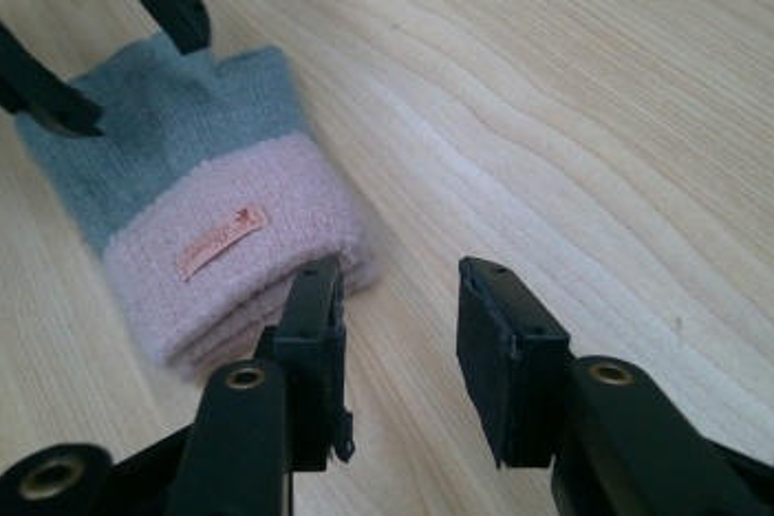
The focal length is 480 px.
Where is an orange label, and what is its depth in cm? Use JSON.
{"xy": [245, 221], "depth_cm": 14.6}
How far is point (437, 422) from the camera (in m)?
0.149
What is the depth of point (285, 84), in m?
0.200
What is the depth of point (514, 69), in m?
0.195
